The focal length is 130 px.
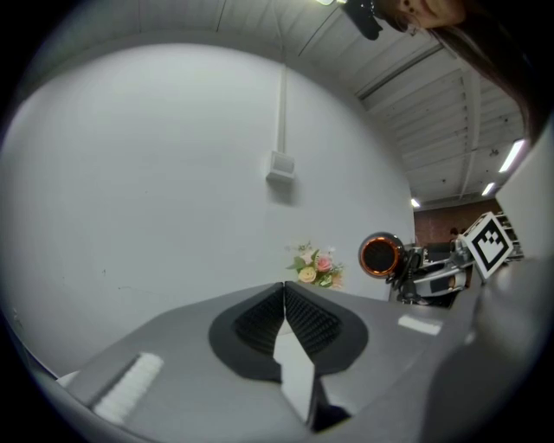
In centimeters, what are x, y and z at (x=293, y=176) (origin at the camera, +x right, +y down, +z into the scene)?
(4.8, -14.2, 40.0)

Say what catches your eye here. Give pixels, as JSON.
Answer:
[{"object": "hair dryer", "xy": [380, 257]}]

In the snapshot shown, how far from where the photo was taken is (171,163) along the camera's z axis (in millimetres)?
287

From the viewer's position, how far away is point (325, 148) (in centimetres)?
53.9

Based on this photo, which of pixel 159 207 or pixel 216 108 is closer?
pixel 159 207

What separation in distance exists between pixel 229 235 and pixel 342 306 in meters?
0.324

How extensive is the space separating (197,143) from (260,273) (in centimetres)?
43.2

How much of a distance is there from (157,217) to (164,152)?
0.617ft

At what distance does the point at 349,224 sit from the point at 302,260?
0.347 metres

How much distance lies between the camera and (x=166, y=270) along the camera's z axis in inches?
10.25

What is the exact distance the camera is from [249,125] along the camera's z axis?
395 millimetres

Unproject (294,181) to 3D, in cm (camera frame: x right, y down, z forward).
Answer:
(5.9, -13.9, 44.8)

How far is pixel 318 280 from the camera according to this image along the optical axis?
29.1cm

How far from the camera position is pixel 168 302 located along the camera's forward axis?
0.248 meters

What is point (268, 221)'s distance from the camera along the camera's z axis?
1.289 feet

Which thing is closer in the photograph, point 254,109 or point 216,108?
point 216,108

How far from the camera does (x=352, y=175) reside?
0.607 metres

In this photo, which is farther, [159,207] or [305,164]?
[305,164]
